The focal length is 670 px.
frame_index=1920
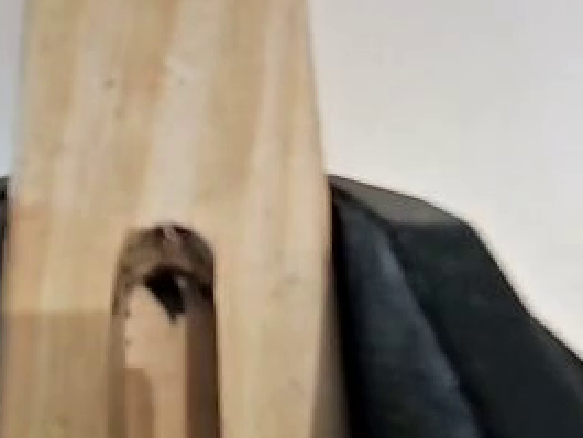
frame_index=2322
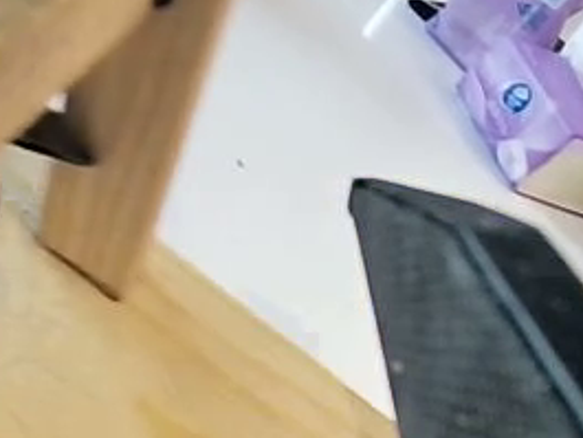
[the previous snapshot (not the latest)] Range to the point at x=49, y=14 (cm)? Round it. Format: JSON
{"estimate_cm": 9}
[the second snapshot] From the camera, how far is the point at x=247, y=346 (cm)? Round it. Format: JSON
{"estimate_cm": 28}
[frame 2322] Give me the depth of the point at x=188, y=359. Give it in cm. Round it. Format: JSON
{"estimate_cm": 26}
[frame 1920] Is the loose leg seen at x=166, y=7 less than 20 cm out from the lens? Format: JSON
{"estimate": true}
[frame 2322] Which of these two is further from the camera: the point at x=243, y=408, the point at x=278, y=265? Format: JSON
{"estimate": "point at x=278, y=265"}
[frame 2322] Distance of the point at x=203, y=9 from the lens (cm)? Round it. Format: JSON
{"estimate_cm": 17}
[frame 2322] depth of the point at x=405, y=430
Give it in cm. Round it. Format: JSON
{"estimate_cm": 9}
